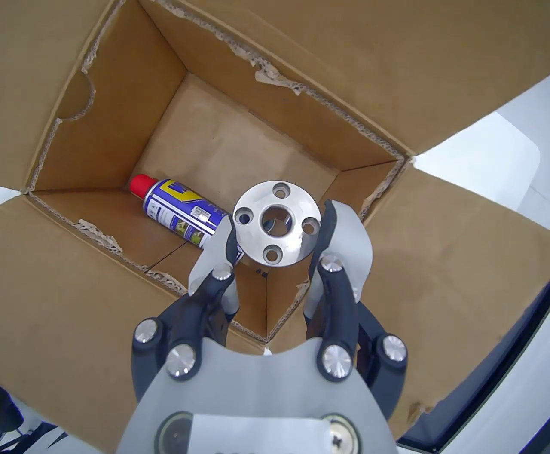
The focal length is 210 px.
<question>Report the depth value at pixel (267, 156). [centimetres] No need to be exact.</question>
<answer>33 centimetres</answer>
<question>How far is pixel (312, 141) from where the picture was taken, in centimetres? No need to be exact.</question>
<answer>29 centimetres</answer>
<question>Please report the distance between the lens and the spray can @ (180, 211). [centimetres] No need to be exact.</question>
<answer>28 centimetres</answer>
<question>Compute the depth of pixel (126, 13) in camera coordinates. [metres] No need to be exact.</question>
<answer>0.18 metres</answer>
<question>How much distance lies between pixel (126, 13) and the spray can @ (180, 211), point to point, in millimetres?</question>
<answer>213 millimetres</answer>
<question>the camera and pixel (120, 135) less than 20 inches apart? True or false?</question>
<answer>true</answer>
